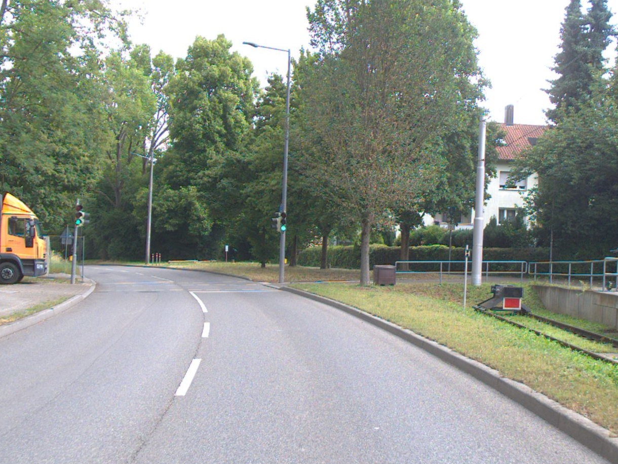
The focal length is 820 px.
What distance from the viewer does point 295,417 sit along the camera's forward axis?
7725mm

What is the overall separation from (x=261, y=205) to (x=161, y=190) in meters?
36.8

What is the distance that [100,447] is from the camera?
662 centimetres

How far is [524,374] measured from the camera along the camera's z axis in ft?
29.5

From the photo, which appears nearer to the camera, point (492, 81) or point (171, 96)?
point (492, 81)

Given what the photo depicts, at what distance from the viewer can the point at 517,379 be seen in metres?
8.99

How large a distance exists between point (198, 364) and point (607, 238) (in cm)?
3268

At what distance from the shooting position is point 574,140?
4016 centimetres

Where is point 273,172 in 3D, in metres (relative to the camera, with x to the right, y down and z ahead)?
(-2.07, -3.37, 48.49)

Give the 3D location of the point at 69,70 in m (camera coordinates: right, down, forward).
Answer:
(-9.91, -6.36, 34.62)

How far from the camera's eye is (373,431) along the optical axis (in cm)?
710

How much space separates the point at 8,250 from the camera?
32710 mm

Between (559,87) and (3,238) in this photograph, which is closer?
(3,238)

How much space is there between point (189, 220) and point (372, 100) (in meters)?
49.5

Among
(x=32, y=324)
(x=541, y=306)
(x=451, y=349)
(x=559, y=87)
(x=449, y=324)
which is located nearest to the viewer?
(x=451, y=349)

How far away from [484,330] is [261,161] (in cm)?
3078

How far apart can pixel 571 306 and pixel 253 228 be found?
26388 mm

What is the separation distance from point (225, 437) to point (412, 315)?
1002cm

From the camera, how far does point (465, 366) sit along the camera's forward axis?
10775 mm

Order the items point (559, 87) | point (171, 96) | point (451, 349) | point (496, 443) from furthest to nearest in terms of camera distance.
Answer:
point (171, 96) > point (559, 87) > point (451, 349) > point (496, 443)

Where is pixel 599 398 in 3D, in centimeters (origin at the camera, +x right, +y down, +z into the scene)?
(269, 147, 742)

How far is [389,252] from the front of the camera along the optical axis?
173ft

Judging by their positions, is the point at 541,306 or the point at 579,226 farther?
the point at 579,226
